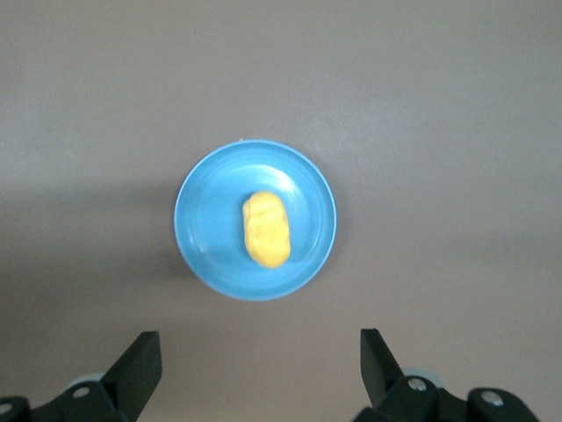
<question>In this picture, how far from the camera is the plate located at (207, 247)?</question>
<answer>The plate located at (207, 247) sits about 16.9 in away.</answer>
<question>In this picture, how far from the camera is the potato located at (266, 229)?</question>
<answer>The potato located at (266, 229) sits about 15.1 in away.</answer>
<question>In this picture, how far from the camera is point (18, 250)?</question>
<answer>Point (18, 250) sits about 17.2 in away.</answer>
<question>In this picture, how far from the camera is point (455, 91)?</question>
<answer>Point (455, 91) sits about 16.6 in away.</answer>
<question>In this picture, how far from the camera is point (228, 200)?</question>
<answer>Point (228, 200) sits about 16.8 in away.</answer>
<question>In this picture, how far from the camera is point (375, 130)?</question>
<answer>Point (375, 130) sits about 16.8 in away.</answer>
